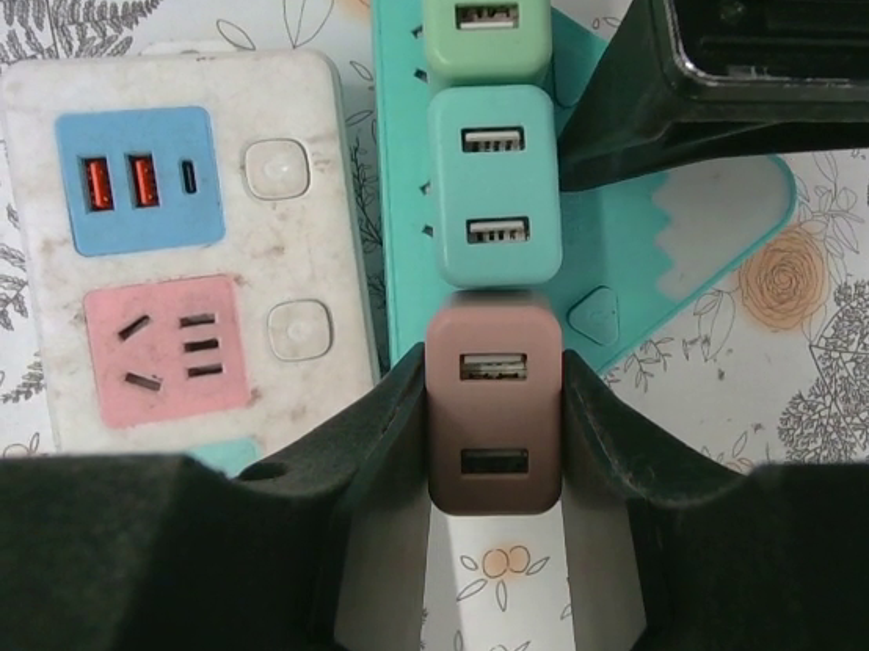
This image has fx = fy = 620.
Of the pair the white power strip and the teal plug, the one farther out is the white power strip.
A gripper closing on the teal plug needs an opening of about one inch.
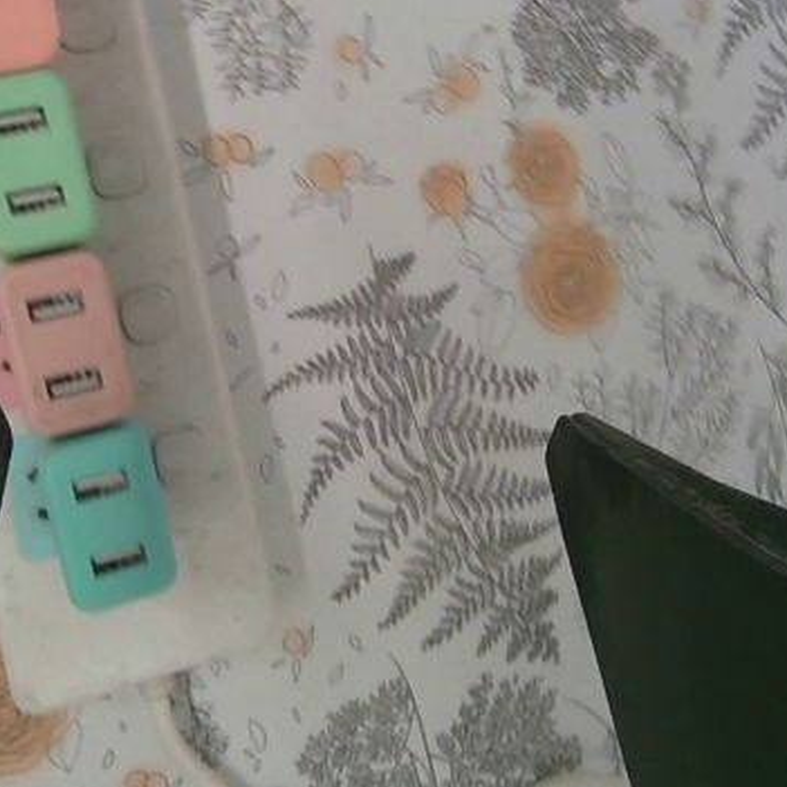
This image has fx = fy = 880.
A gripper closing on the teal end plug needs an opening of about one inch.
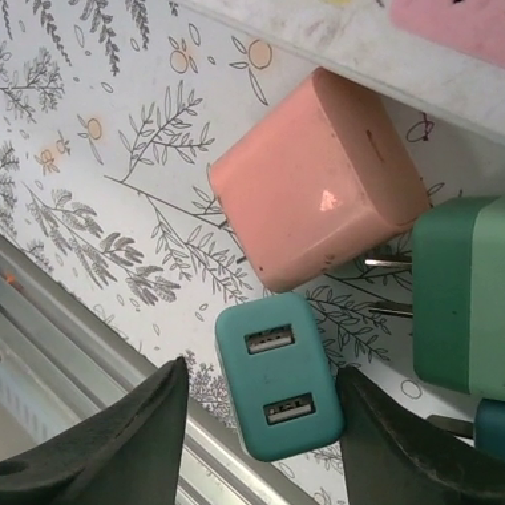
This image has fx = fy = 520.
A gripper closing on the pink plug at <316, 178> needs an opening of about two inches.
